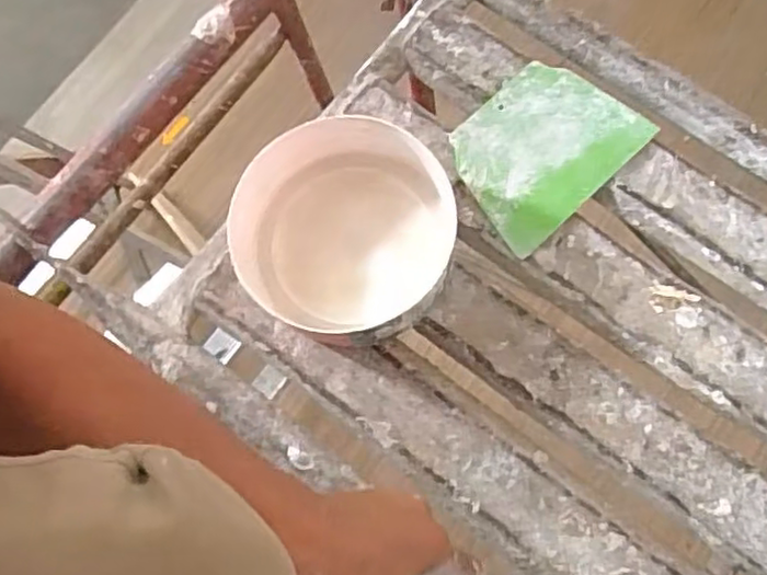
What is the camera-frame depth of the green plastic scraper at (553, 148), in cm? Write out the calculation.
Opposite edges: (508, 250), (646, 119)
Physical size across the view ≈ 17.2 cm
Size in the image = √((646 - 508)² + (250 - 119)²) = 190 px
Focal length ≈ 730 px
Distance = focal length × physical size / size in the image = 730 × 17.2 / 190 = 66.1 cm
